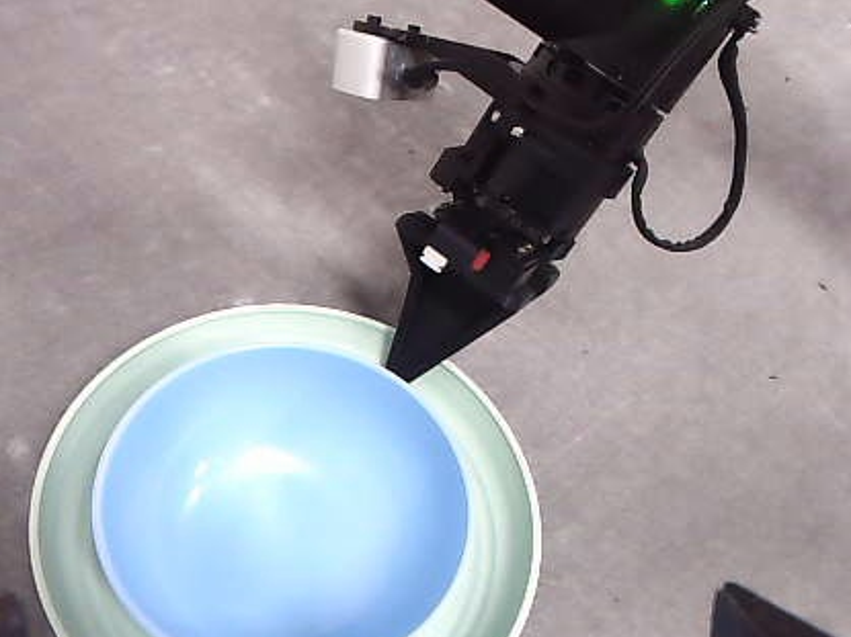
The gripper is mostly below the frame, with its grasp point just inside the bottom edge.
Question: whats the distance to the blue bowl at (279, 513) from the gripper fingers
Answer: 26.8 centimeters from the fingertips.

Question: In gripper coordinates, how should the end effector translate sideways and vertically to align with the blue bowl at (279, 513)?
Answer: You'd move 4.0 centimeters to the left and 11.2 centimeters down.

